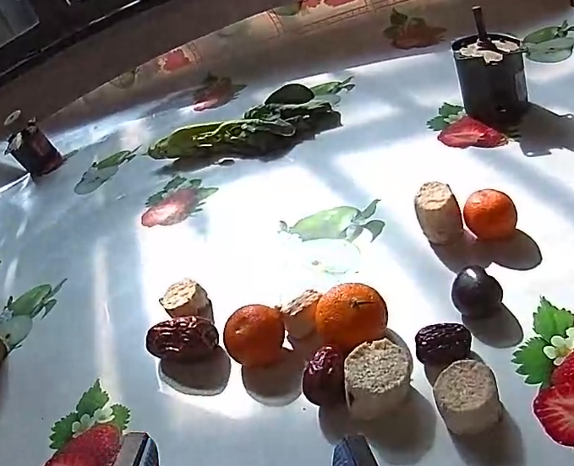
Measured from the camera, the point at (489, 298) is 9.5 inches away.
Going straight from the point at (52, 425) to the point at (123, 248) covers 7.0 inches.
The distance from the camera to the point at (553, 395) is 7.9 inches.
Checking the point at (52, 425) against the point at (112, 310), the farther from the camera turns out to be the point at (112, 310).
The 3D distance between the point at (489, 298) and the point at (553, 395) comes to 2.3 inches.
